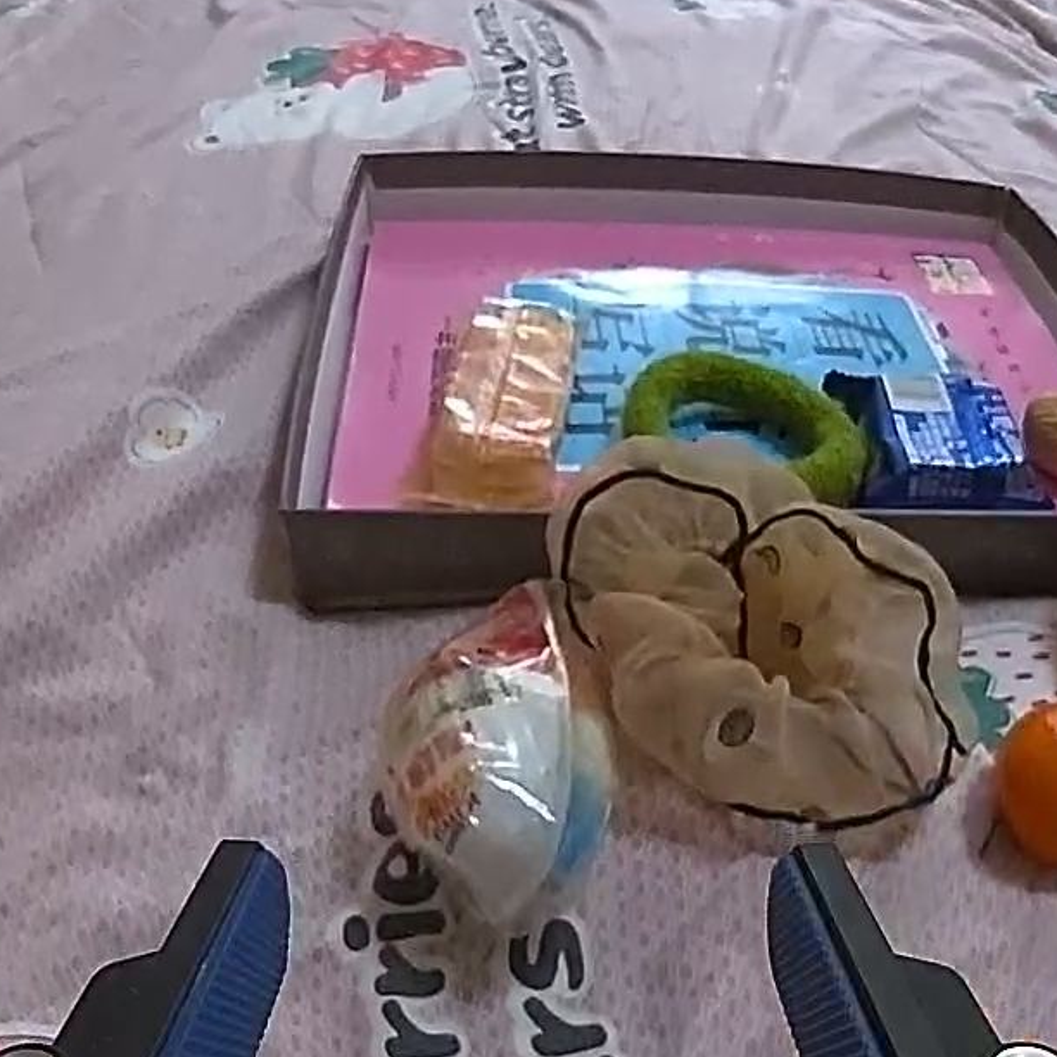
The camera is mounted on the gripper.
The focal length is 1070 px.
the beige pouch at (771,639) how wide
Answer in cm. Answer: 7.3
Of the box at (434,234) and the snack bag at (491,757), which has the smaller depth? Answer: snack bag
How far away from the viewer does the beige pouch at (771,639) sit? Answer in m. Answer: 0.253
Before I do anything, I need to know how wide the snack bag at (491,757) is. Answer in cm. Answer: 4.4
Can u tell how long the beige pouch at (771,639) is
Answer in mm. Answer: 108
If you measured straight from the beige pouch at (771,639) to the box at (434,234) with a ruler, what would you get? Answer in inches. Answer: 10.2
